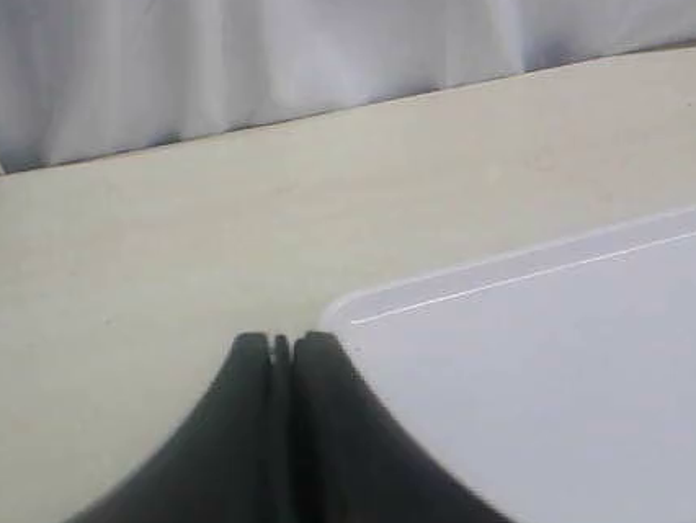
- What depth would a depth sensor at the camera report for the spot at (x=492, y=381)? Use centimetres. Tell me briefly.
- Roughly 39.2 cm.
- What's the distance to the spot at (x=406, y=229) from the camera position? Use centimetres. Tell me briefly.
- I'd estimate 52.3 cm.
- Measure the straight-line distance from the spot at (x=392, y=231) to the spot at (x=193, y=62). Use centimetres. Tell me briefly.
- 24.0 cm
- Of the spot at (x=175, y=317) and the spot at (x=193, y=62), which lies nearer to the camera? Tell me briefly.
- The spot at (x=175, y=317) is closest.
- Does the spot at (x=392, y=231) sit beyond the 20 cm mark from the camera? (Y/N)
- Y
